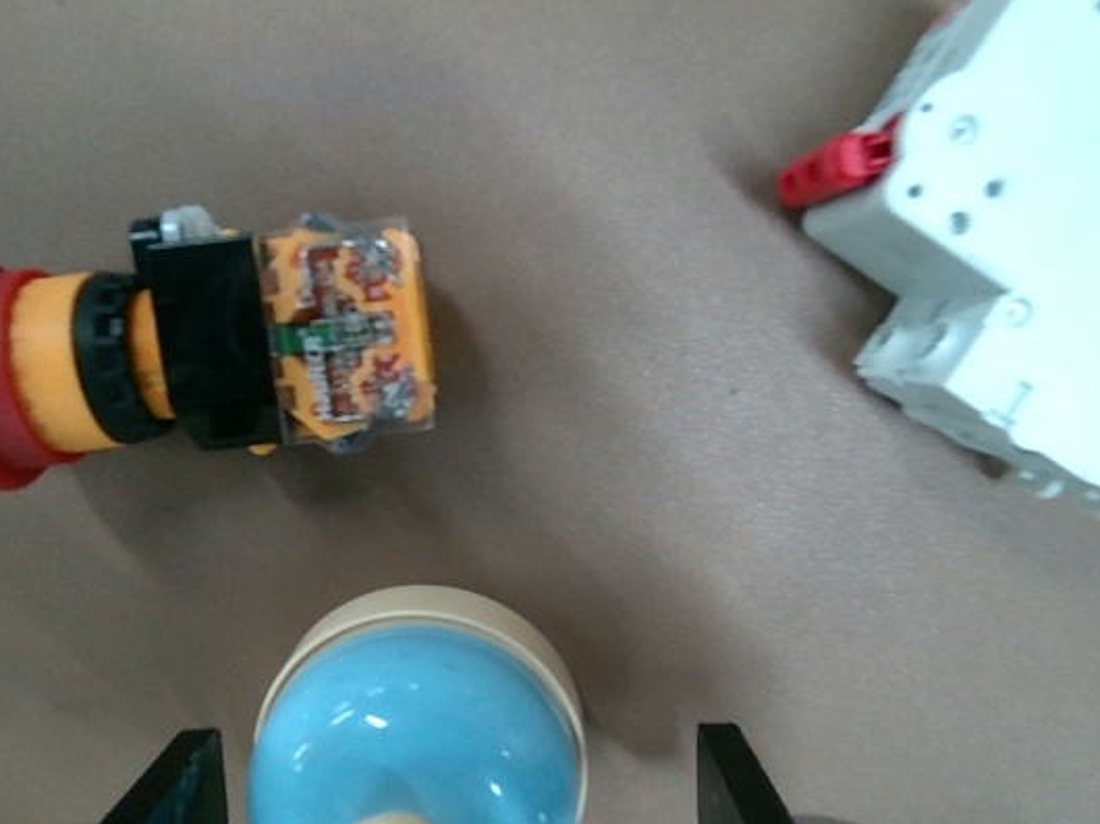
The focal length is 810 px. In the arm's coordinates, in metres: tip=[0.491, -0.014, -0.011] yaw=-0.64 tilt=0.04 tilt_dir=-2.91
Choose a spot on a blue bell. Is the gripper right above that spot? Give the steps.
Blue bell: at (416, 775)
Spot straight below the gripper: (460, 739)
Gap right in the picture ≈ -0.003 m
Gap up in the picture ≈ 0.015 m, after correcting for the viewing angle (in raw pixels, the point is below the landing spot)
Picture right, in the arm's axes = (cos(yaw), sin(yaw)) = (cos(-0.64), sin(-0.64)) = (0.802, -0.597)
Picture up, in the arm's axes = (-sin(yaw), cos(yaw)) = (0.597, 0.802)
Move = gap right × picture right + gap up × picture up = -0.003 × (0.802, -0.597) + 0.015 × (0.597, 0.802) = (0.007, 0.014) m
Target = tip + move = (0.491, -0.014) + (0.007, 0.014) = (0.498, 0.000) m
Length of the move = √(0.007² + 0.014²) = 0.016 m
Lined up (within 0.02 m)? 0.016 < 0.02, so yes
